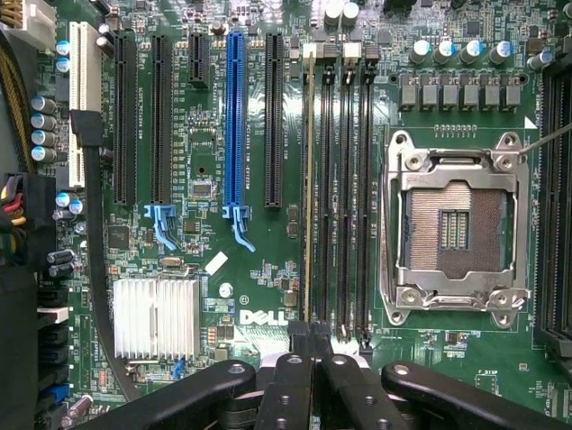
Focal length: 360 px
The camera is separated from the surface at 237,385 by ninety-two millimetres.
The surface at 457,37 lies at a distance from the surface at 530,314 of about one hundred fifty-one millimetres.
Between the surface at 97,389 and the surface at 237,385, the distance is one hundred fifty-three millimetres.
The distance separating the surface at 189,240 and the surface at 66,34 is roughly one hundred thirty-four millimetres.
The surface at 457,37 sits one hundred eighty-six millimetres from the camera.
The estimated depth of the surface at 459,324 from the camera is one hundred eighty-eight millimetres.
